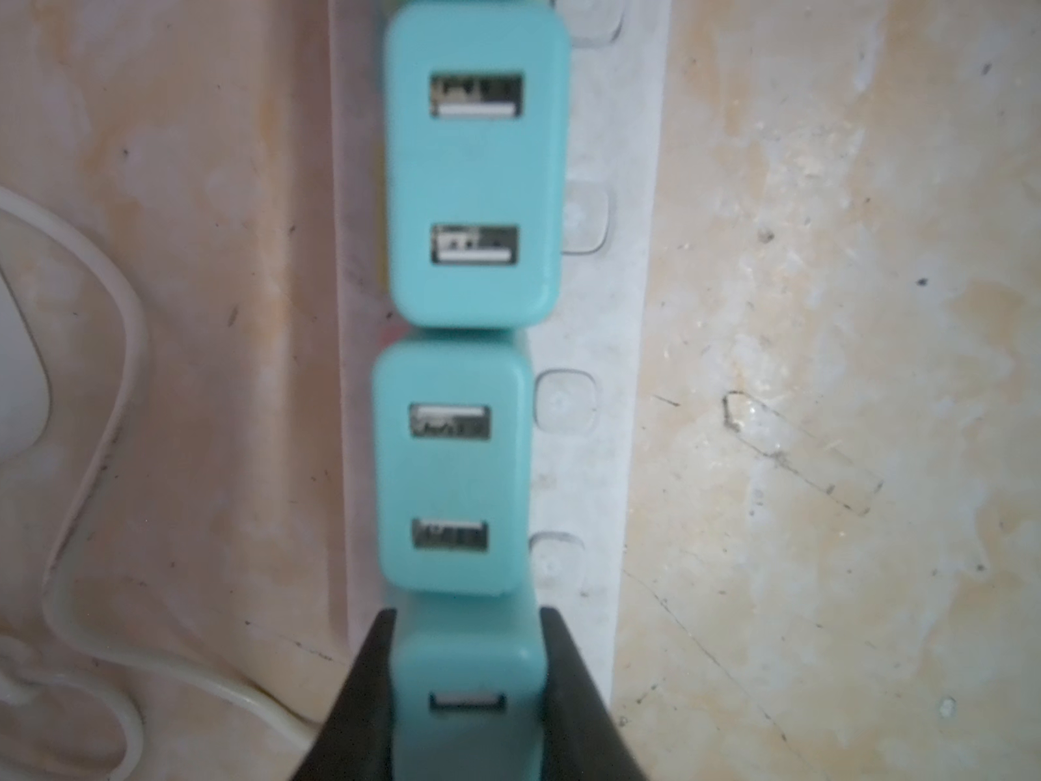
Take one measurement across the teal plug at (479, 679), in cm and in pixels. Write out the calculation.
Physical size ≈ 2.5 cm
Opposite edges: (391, 679), (545, 679)
Size in pixels = 545 - 391 = 154 px
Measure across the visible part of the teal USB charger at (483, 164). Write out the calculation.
Physical size ≈ 2.5 cm
Opposite edges: (386, 164), (565, 164)
Size in pixels = 565 - 386 = 179 px
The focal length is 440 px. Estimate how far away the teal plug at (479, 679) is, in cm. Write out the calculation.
Depth = focal length · physical size / size in pixels = 440 · 2.5 / 154 = 7.1 cm
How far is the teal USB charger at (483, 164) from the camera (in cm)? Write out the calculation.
Depth = focal length · physical size / size in pixels = 440 · 2.5 / 179 = 6.1 cm
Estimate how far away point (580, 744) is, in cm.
6.1
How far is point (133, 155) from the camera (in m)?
0.140
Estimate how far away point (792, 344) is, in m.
0.133
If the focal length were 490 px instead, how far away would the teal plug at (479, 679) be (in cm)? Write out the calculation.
Depth = focal length · physical size / size in pixels = 490 · 2.5 / 154 = 8.0 cm
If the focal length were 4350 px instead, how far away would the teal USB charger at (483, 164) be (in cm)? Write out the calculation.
Depth = focal length · physical size / size in pixels = 4350 · 2.5 / 179 = 60.8 cm
